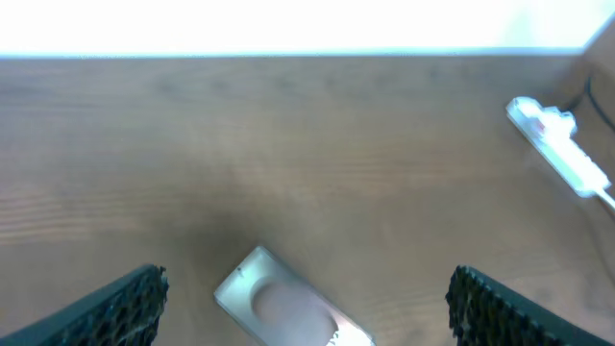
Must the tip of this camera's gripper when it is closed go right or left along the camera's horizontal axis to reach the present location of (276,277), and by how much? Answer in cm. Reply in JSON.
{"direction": "left", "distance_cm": 3.6}

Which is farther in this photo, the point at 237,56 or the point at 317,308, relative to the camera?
the point at 237,56

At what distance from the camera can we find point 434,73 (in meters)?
0.661

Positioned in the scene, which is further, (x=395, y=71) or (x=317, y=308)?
(x=395, y=71)

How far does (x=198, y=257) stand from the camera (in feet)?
1.149

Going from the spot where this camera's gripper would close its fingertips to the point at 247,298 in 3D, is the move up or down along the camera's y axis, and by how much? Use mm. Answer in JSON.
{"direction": "down", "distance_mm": 97}

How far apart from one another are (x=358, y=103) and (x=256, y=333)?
403mm

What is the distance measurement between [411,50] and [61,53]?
2.205 feet

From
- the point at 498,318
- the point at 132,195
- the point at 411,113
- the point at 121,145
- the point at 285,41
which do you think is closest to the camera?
the point at 498,318

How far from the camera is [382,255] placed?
0.391 m

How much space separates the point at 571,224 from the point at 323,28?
1.781 feet

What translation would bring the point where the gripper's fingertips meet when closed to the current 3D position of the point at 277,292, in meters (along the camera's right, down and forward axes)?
(-0.034, 0.094, 0.239)

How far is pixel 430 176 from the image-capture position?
484mm

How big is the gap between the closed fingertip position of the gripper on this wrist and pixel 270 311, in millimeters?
256

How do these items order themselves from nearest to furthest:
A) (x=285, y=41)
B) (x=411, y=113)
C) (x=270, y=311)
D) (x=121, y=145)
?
(x=270, y=311) → (x=121, y=145) → (x=411, y=113) → (x=285, y=41)

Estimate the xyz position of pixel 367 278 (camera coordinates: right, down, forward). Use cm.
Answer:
(6.8, 12.5, 37.0)

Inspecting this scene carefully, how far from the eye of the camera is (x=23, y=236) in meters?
0.331

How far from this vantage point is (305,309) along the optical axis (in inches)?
12.98

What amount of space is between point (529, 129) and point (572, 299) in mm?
311

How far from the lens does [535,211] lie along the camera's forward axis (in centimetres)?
47.7

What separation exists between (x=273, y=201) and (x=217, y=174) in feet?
0.276

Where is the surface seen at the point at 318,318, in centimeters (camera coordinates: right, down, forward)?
(0.9, 15.3, 32.8)

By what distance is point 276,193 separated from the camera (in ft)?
1.369

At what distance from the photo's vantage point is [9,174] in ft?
1.209

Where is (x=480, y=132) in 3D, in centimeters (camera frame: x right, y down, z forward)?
(31.3, -7.5, 56.9)

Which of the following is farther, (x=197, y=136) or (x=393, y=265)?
(x=197, y=136)

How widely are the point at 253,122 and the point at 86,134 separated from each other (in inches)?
8.93
